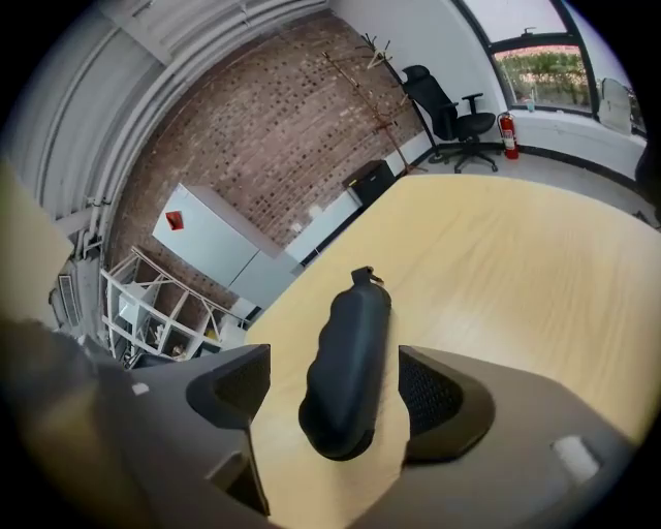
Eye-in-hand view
Question: From where this photo was taken, how far away is the surface at (326, 229) in m? Digits only.
Answer: 1.96

Question: Hey, which is nearer the camera, the surface at (221, 205) or the surface at (193, 234)?
Answer: surface at (193, 234)

Question: At what distance from the camera does the surface at (332, 213) appear in m? Digits only.
Answer: 1.88

